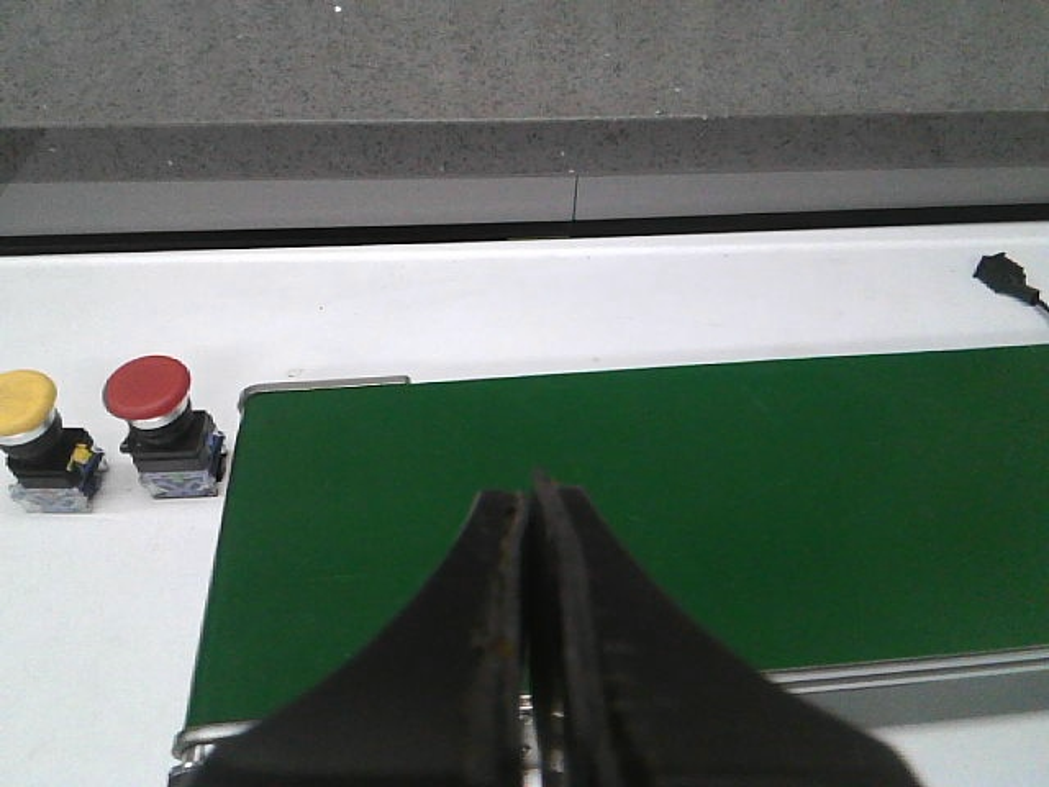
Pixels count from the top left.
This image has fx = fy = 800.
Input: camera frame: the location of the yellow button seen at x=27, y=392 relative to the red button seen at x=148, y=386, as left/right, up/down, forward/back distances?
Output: left by 52 millimeters, down by 3 millimeters, back by 5 millimeters
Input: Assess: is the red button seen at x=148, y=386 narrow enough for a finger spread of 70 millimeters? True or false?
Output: true
